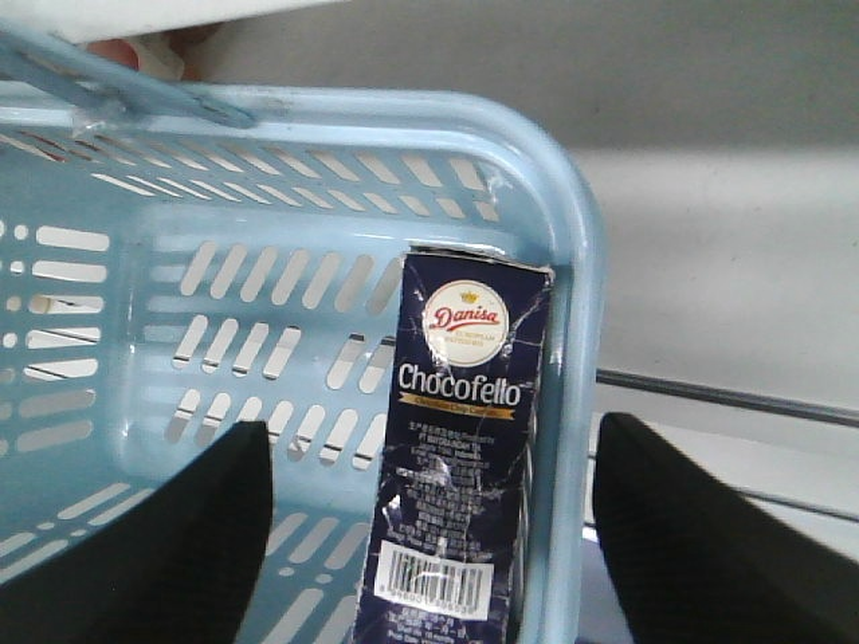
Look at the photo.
Quick one: lateral offset from the jaws to the basket handle at (36, 59)?
Answer:
left by 4.2 in
Using the camera on the wrist, should the hand be nudged up or down to point right at the basket handle at (36, 59)?
Answer:
up
